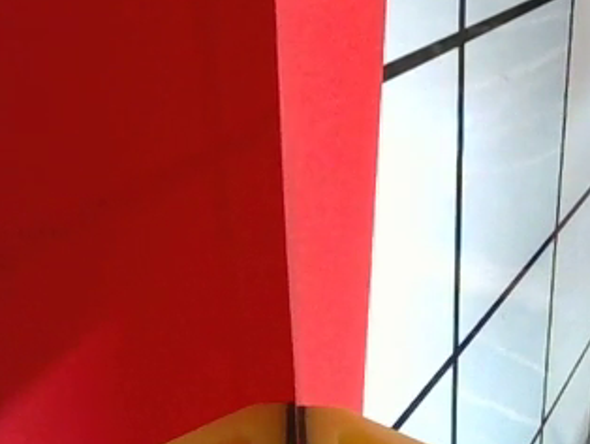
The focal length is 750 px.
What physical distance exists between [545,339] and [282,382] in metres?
0.211

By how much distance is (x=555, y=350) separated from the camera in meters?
0.345

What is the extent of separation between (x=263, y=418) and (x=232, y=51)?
2.37 inches

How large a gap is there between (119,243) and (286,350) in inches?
2.11

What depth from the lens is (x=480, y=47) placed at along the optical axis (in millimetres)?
207

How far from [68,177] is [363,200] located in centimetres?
8.2

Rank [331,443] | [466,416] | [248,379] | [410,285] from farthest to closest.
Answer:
[466,416] > [410,285] > [248,379] > [331,443]

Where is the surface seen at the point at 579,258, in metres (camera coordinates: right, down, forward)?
(0.135, 0.017, 0.355)

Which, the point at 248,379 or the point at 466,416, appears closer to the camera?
the point at 248,379

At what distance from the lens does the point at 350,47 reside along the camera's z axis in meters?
0.148

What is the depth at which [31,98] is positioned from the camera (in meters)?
0.091

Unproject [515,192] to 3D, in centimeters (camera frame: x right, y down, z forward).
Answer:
(7.6, -1.0, 25.7)

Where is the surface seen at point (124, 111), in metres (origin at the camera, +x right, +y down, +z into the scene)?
(-0.024, -0.016, 0.104)

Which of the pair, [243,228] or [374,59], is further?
[374,59]

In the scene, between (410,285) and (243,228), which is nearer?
(243,228)

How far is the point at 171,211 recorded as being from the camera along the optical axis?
0.116m

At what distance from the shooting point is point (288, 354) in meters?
0.152

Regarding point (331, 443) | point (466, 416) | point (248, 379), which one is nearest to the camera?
point (331, 443)

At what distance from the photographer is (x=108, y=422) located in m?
0.115

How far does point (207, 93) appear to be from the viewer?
0.384ft

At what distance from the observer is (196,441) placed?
8.2 cm

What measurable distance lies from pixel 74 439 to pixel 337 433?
4.6 cm

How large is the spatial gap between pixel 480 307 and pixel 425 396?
41 mm
